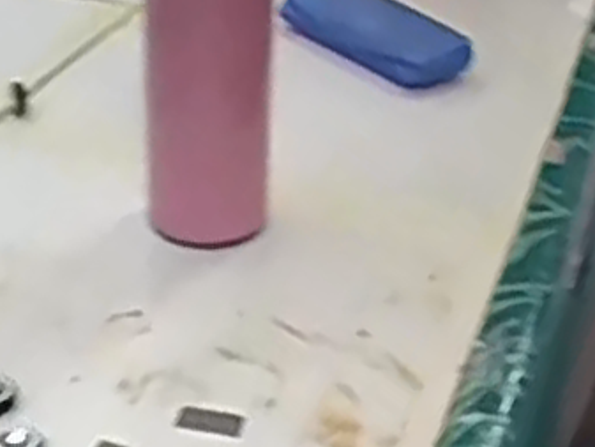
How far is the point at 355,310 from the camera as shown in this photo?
22.74 inches

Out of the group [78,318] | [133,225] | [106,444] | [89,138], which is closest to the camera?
[106,444]

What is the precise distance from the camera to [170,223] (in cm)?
61.9

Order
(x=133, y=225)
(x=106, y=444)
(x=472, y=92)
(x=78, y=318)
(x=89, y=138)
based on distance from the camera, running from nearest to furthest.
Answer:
(x=106, y=444) < (x=78, y=318) < (x=133, y=225) < (x=89, y=138) < (x=472, y=92)

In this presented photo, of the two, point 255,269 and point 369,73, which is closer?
point 255,269

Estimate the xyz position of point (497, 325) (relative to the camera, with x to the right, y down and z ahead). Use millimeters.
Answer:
(96, 49, 579)

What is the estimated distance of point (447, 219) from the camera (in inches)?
25.71

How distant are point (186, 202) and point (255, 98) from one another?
0.215ft

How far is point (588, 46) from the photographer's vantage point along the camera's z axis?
85.2 cm

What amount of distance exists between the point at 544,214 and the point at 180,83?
216 millimetres

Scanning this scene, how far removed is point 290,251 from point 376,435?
0.14 meters

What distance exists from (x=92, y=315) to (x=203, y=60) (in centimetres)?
13.0

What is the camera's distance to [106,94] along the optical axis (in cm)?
72.4

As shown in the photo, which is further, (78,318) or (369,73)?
(369,73)

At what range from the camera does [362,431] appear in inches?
20.04

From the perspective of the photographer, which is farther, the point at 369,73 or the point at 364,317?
the point at 369,73

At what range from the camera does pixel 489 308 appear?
0.59 m

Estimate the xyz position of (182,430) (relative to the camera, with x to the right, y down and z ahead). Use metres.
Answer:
(-0.048, 0.086, 0.506)

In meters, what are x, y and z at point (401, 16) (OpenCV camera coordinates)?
(0.070, -0.139, 0.808)

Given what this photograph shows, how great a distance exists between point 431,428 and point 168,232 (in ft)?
0.61

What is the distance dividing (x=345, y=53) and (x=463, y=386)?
1.124 ft

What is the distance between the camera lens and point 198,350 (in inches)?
21.65

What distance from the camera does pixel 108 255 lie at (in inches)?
23.71
